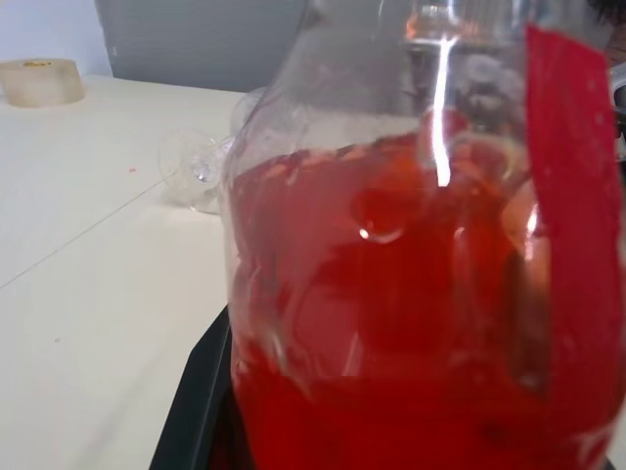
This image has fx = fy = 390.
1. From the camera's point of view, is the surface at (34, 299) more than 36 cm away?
No.
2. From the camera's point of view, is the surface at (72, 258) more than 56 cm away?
No.
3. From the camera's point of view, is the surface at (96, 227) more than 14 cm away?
Yes.
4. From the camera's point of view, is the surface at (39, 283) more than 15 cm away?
Yes.
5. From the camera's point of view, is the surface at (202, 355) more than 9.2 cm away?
No.
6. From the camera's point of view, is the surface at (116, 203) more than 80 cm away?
No.
